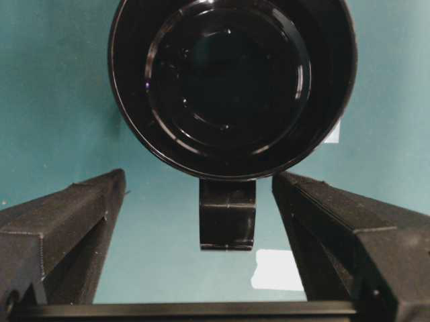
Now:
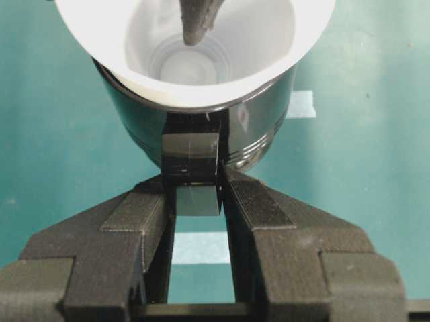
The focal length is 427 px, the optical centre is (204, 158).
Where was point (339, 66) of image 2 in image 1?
out of view
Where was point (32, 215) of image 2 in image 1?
out of view
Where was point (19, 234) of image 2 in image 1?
out of view
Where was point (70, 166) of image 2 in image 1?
out of view
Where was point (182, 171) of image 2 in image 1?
moved
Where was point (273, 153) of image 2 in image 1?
out of view
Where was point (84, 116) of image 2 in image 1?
out of view
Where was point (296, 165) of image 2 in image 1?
out of view
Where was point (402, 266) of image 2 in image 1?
out of view
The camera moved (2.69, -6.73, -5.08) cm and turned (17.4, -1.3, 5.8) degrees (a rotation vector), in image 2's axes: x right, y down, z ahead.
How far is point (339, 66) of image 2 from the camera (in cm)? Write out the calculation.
In image 1: out of view, so can't triangulate
Estimated depth ≈ 27.3 cm
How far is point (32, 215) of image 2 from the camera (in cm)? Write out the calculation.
In image 1: out of view, so can't triangulate
Estimated depth ≈ 25.8 cm
